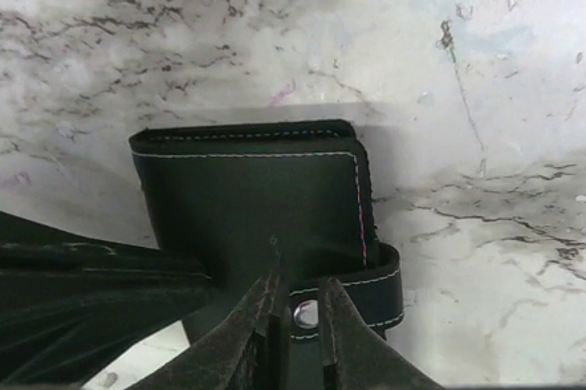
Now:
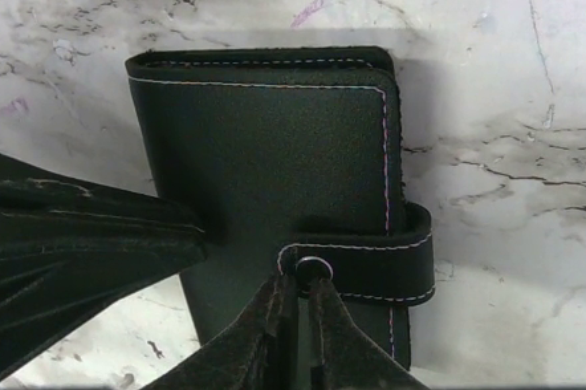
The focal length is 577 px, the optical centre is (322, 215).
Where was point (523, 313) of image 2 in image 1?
[476, 327]
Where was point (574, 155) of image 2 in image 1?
[504, 197]
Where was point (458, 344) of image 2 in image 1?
[426, 357]
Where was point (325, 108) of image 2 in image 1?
[303, 172]
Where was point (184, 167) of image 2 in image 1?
[182, 226]
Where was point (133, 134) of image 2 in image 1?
[132, 199]
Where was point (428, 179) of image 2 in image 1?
[390, 223]
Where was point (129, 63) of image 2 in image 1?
[132, 140]
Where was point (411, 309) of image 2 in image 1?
[388, 331]
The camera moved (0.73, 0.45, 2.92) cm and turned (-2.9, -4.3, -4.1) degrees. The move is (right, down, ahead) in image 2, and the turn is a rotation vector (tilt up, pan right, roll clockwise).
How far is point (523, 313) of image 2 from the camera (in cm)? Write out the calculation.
Match in image 1: (476, 327)
Lens distortion: small
With the camera's turn undone = (476, 327) rotated by (2.9, 4.3, 4.1) degrees = (514, 312)
Disparity in x = 514 − 523 = -9 px, too small to triangulate
Depth by eye ≈ 15.8 cm
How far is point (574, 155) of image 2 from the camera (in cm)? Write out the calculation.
Match in image 1: (504, 197)
Lens distortion: small
With the camera's turn undone = (504, 197) rotated by (2.9, 4.3, 4.1) degrees = (555, 182)
Disparity in y = 182 − 155 = 27 px
Pixels from centre = 182 − 215 = -33 px
Depth = (focal length × move down − pixels from centre × move ahead) / disparity = (577 × 0.45 − (-33) × 2.92) / 27 = (259.65 − (-96.36)) / 27 = 356.01 / 27 = 13.2 cm
